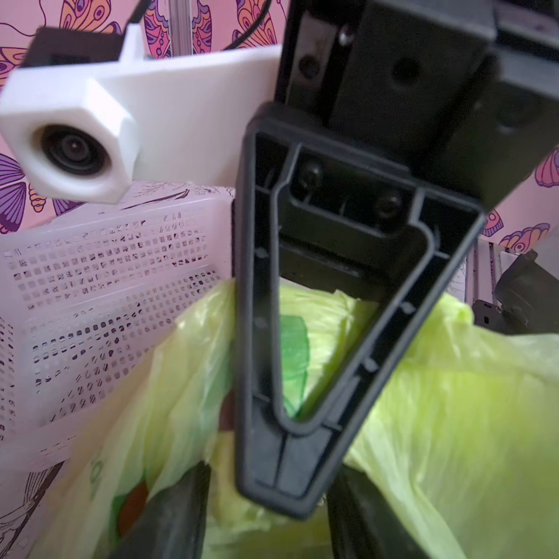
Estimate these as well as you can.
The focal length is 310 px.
[request] Tell me how to nudge the arm so it's aiming right at the plastic bag near (491,435).
[reply] 57 millimetres right, 16 millimetres up
